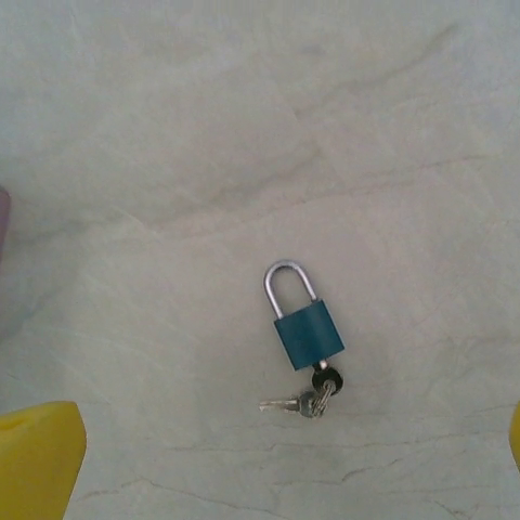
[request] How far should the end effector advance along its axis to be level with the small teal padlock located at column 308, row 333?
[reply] Estimated 87 millimeters.
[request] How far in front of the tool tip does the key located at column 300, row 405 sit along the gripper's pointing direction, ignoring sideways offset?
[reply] 77 millimeters from the fingertips.
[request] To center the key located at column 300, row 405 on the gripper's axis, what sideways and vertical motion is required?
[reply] The sideways and vertical offset from the gripper's axis to the key located at column 300, row 405 is 3 millimeters right and 72 millimeters down.
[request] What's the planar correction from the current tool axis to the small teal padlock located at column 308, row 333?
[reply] The gripper should go 6 millimeters right and 39 millimeters down.
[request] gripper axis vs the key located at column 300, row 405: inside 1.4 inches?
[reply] nope
